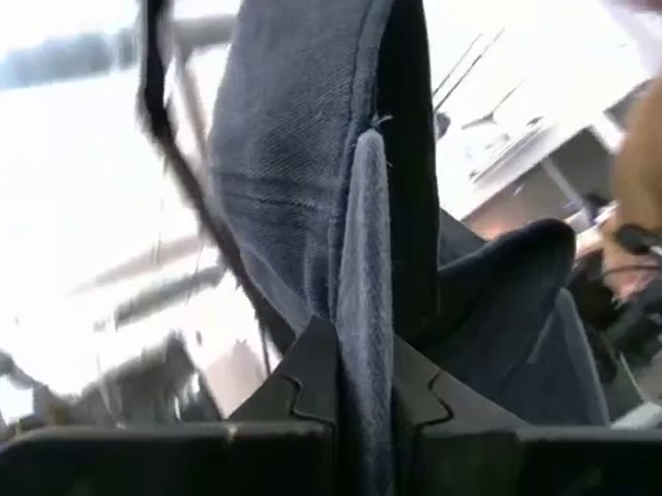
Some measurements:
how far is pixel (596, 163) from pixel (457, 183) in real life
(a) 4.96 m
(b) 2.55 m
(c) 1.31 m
c
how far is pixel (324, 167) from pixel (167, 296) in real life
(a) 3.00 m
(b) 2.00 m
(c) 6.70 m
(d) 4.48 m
d
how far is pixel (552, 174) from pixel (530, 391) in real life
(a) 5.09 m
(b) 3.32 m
a
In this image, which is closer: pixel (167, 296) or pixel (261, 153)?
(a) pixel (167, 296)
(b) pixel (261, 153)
b
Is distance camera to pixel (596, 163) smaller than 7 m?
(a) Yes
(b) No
a
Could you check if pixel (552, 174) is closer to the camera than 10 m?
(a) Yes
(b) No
a
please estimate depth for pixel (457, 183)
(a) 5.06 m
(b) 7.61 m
a
